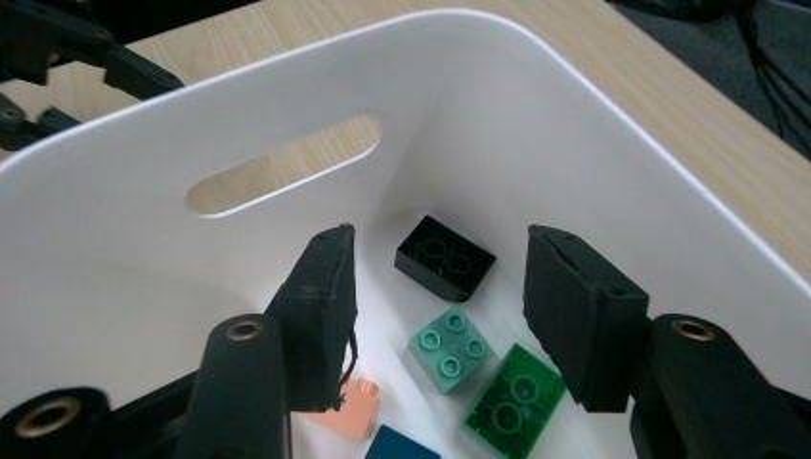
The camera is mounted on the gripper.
Input: Does the brick at (452, 350) fit in 7 cm of space side to side?
Options: No | Yes
Output: Yes
Input: Which is closer: the brick at (452, 350), the bin at (574, 106)?
Options: the bin | the brick
Output: the bin
